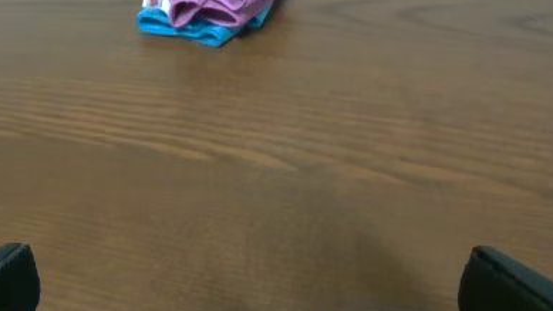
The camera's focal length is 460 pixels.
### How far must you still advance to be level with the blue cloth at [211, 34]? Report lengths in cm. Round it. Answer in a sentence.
Counting only the direction the gripper points, the blue cloth at [211, 34] is ahead of the jaw tips by 38 cm.

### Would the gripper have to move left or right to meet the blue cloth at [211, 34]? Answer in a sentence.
To line up with the blue cloth at [211, 34], the gripper must shift left.

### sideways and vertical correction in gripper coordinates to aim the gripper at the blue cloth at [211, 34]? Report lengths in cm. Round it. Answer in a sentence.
It's 3 cm to the left and 7 cm down in the gripper's frame.

